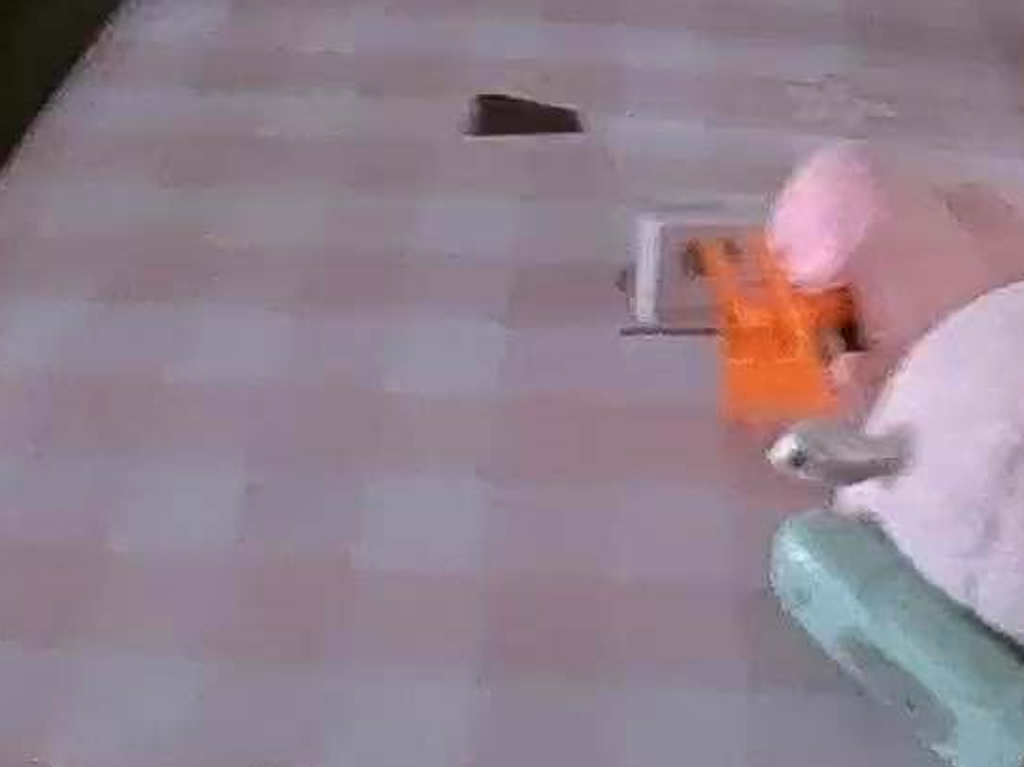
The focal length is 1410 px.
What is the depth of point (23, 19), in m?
0.372
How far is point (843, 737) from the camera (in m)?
0.266
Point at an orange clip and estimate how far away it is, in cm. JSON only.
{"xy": [774, 330], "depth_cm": 29.8}
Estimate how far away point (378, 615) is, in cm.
27.1
